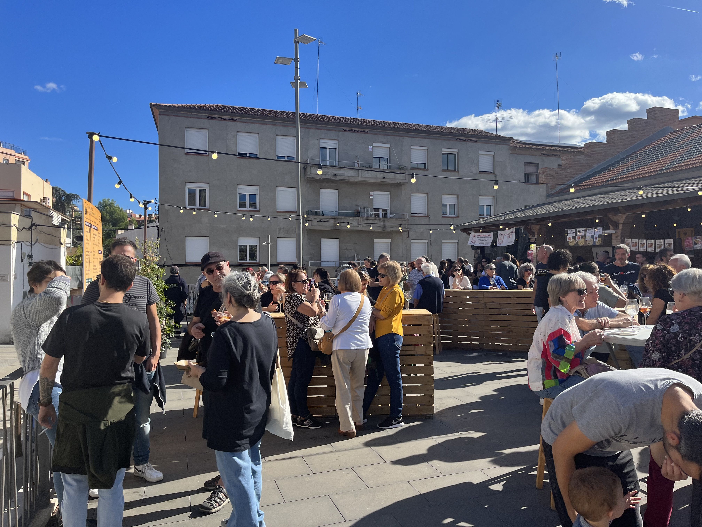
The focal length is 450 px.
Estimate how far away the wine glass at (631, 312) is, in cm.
452.0
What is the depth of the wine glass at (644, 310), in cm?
443.4
